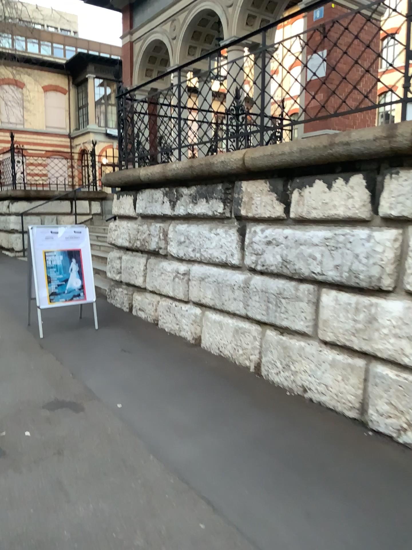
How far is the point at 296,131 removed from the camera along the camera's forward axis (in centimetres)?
353

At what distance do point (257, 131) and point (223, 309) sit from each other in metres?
1.63

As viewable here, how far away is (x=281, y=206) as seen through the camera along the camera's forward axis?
12.1ft

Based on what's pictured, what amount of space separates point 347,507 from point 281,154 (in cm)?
237

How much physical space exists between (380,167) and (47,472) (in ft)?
8.90

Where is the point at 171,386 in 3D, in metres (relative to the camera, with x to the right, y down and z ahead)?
(-0.26, 0.93, 3.59)

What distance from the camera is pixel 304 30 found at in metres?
3.51

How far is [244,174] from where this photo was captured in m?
4.04

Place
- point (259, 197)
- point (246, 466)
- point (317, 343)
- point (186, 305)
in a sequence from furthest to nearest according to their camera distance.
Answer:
1. point (186, 305)
2. point (259, 197)
3. point (317, 343)
4. point (246, 466)

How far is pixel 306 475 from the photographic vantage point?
247cm

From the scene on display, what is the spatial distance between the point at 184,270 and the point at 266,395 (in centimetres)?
177

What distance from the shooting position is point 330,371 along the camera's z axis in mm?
3252

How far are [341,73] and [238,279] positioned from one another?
72.6 inches

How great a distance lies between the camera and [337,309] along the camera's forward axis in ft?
10.5

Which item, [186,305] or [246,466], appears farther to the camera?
[186,305]

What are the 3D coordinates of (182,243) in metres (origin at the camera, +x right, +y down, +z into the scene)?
(-0.24, -0.28, 4.86)

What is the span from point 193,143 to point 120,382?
2.49 meters

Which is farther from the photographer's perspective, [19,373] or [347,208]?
[19,373]

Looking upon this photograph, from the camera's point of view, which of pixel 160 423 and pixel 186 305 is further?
pixel 186 305

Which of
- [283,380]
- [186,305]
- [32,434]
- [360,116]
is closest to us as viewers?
[32,434]

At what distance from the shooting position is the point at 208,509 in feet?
7.21

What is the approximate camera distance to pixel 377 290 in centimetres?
294

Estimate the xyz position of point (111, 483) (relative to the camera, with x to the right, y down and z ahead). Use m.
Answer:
(-0.49, 1.12, 2.39)
